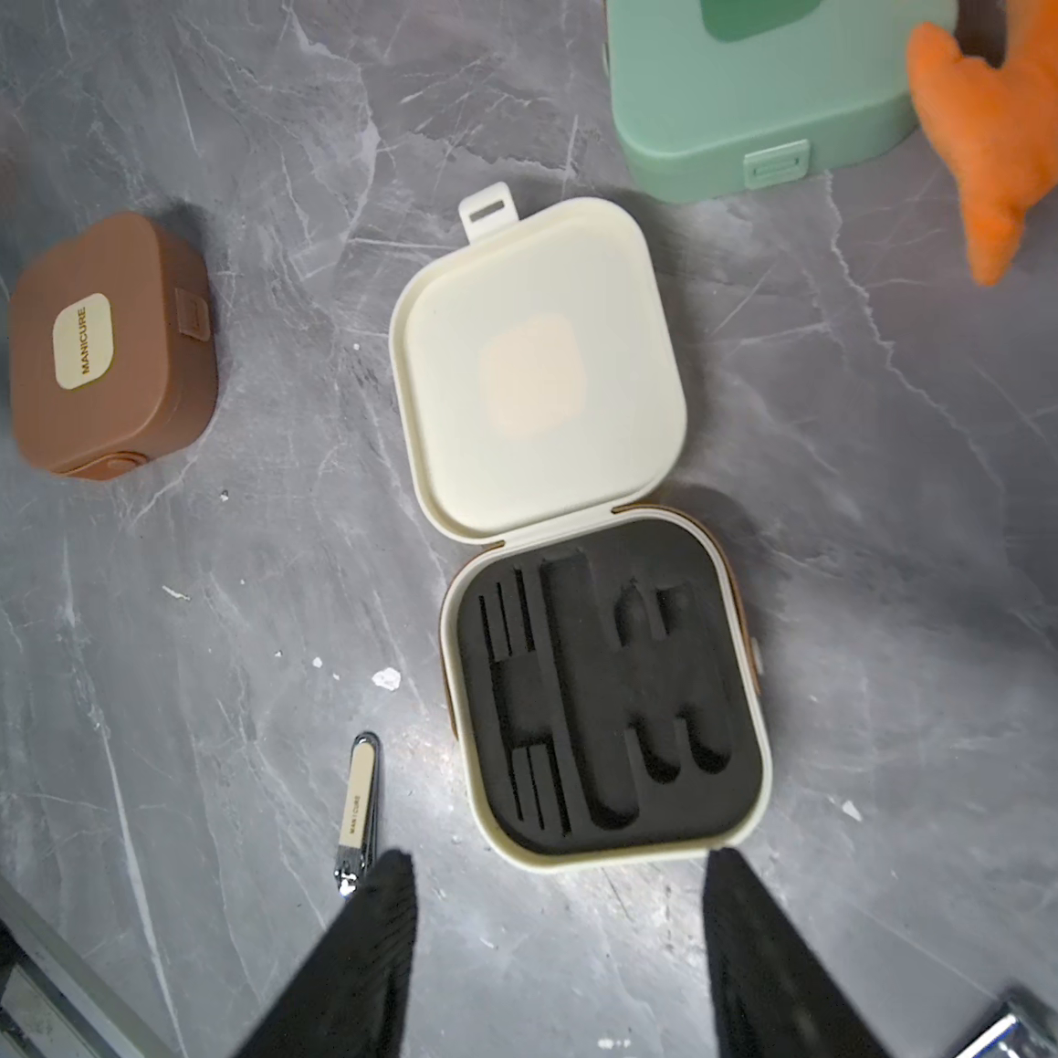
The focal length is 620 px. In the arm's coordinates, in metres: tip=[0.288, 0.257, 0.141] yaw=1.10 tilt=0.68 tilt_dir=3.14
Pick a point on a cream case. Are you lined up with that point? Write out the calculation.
Cream case: pixel (606, 682)
Where the gripper would land if it went straight down: (652, 746)
Error right in the picture ≈ -0.016 m
Error up in the picture ≈ 0.020 m
Picture right, in the arm's axes = (cos(yaw), sin(yaw)) = (cos(1.10), sin(1.10)) = (0.454, 0.891)
Picture up, in the arm's axes = (-sin(yaw), cos(yaw)) = (-0.891, 0.454)
Move = error right * picture right + error up * picture up = -0.016 * (0.454, 0.891) + 0.020 * (-0.891, 0.454) = (-0.025, -0.005) m
Target = tip + move = (0.288, 0.257) + (-0.025, -0.005) = (0.263, 0.252) m
Distance to move = sqrt((-0.025)^2 + (-0.005)^2) = 0.025 m
Lined up (within 0.02 m)? 0.025 >= 0.02, so no
